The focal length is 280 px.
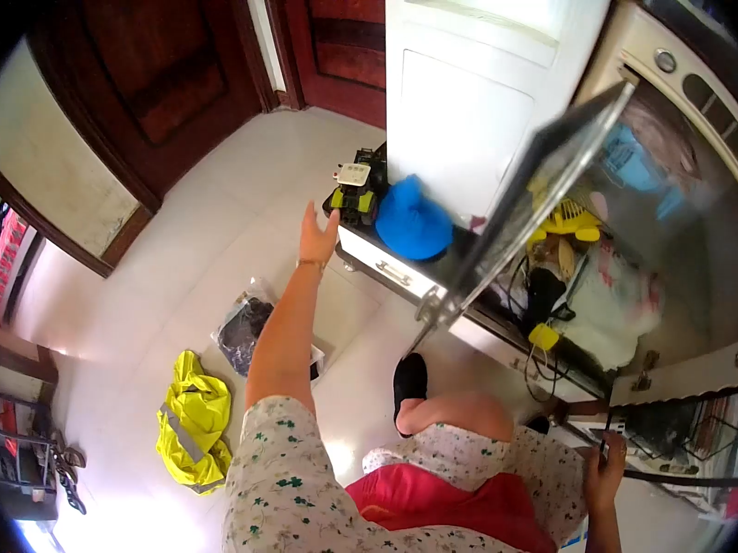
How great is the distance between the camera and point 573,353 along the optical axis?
1.581 ft

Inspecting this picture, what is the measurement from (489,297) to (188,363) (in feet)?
3.026

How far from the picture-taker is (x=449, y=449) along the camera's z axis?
1.048ft

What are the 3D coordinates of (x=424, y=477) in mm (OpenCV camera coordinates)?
(75, 276, 313)

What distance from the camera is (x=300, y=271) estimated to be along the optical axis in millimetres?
437

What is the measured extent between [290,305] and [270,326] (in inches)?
1.77

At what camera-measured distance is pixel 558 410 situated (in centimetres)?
63.7

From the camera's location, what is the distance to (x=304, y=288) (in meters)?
0.416

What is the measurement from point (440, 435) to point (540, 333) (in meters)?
0.297

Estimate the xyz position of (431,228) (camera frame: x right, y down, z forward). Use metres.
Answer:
(0.127, -0.100, 0.568)

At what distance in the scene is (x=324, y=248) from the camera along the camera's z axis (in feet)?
1.544

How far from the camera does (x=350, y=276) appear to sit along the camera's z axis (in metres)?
0.891

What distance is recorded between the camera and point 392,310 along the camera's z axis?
0.770 metres

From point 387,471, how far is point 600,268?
643 mm

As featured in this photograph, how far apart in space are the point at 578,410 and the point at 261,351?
2.583 ft

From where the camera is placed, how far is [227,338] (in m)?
0.744

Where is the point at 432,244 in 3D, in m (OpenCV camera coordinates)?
(0.129, -0.065, 0.572)
